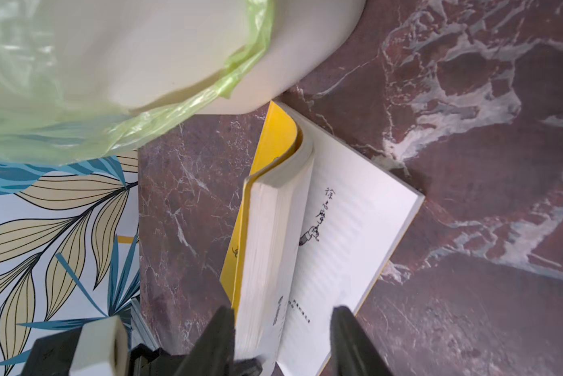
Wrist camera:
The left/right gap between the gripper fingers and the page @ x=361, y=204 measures 0.056 meters to the right.
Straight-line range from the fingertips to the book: 0.129 meters.
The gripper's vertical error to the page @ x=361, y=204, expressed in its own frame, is 0.022 meters down.
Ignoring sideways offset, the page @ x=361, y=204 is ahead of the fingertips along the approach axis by 0.098 meters.
